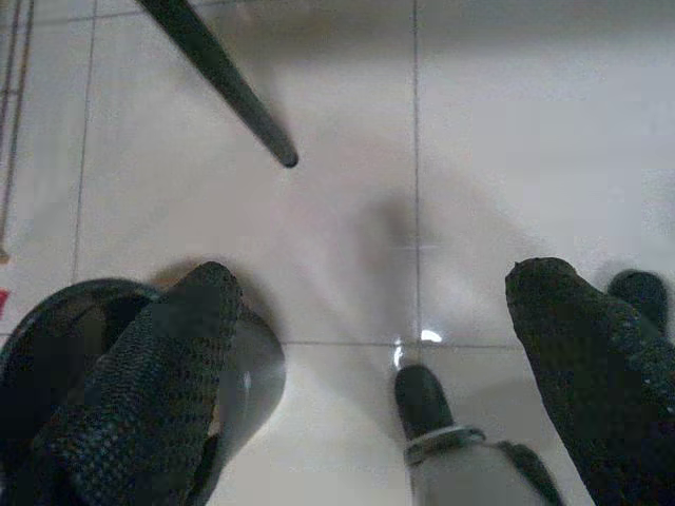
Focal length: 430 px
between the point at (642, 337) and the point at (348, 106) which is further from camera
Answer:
the point at (348, 106)
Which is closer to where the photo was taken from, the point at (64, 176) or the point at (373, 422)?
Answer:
the point at (373, 422)
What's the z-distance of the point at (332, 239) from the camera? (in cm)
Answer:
approx. 58.9 centimeters
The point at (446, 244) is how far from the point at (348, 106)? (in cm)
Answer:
approx. 23.5 centimeters
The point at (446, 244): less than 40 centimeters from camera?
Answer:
no
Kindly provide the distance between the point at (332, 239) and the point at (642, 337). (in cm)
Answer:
approx. 52.8 centimeters
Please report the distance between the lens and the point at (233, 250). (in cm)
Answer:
approx. 60.7 centimeters
